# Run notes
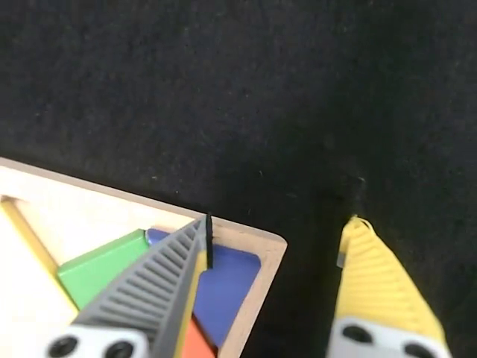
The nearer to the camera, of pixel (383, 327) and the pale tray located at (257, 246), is pixel (383, 327).
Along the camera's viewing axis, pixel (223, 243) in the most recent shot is 13.6 cm out.
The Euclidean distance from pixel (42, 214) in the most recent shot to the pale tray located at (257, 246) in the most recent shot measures 8.2 cm.
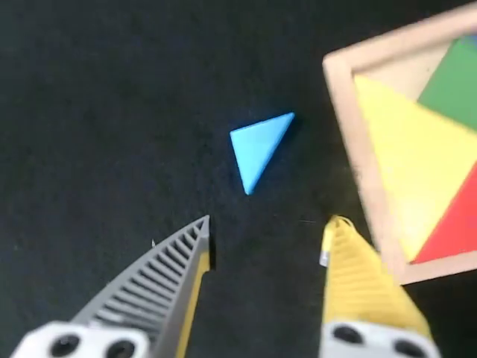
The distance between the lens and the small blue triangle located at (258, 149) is 16.7 cm.
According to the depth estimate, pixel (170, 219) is 18.9 cm from the camera.
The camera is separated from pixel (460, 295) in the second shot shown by 16.9 cm.
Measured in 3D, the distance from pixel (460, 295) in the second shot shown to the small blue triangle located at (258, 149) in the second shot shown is 12.4 cm.
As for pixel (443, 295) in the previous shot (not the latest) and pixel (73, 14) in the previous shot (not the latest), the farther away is pixel (443, 295) in the previous shot (not the latest).
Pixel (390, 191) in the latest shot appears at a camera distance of 16.5 cm.
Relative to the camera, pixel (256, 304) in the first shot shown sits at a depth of 14.4 cm.
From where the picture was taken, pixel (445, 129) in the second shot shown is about 15.6 cm away.
